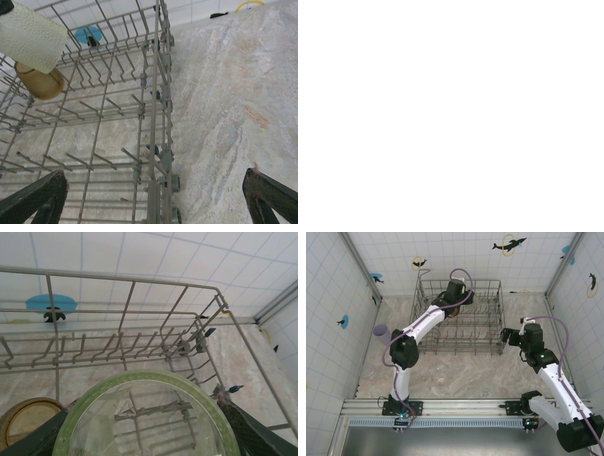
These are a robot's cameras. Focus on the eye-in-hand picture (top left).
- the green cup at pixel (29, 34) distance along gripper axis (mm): 183
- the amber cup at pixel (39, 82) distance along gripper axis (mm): 276
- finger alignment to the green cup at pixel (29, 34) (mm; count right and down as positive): [-162, -61]
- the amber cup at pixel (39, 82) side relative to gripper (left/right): left
